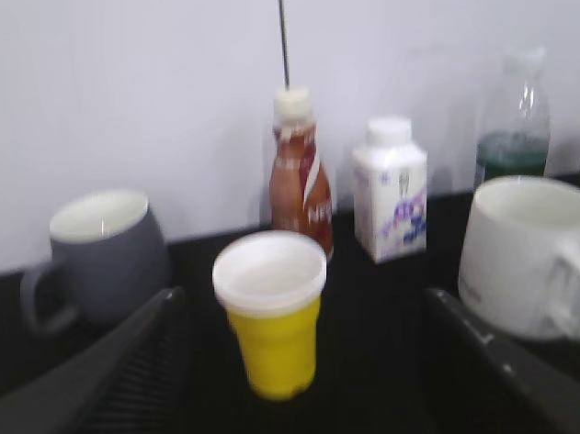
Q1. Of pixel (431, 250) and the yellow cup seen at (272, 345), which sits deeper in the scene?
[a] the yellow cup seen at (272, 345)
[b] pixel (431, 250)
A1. [b] pixel (431, 250)

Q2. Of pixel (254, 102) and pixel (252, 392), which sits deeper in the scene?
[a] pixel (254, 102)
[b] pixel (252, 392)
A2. [a] pixel (254, 102)

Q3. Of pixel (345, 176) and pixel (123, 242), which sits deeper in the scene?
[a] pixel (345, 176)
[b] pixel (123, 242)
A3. [a] pixel (345, 176)

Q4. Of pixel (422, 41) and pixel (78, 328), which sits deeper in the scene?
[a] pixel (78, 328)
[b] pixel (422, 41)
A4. [b] pixel (422, 41)

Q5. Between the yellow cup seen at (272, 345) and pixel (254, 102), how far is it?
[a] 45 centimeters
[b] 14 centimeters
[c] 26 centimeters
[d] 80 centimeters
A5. [c] 26 centimeters

